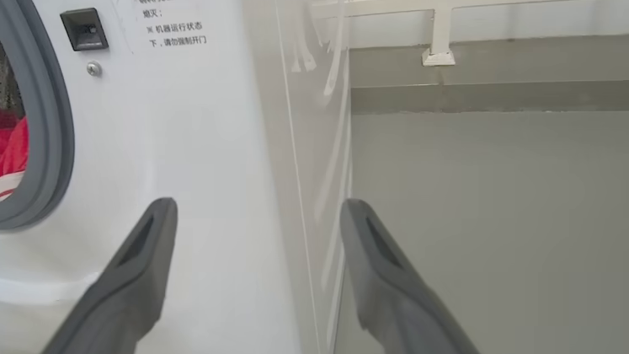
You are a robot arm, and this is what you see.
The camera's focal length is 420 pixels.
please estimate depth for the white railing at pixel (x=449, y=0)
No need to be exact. Around 89 centimeters.
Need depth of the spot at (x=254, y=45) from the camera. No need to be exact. Around 18 centimeters.
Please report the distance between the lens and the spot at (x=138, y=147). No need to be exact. Around 23 centimeters.
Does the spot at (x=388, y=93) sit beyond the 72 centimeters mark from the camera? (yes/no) Yes.
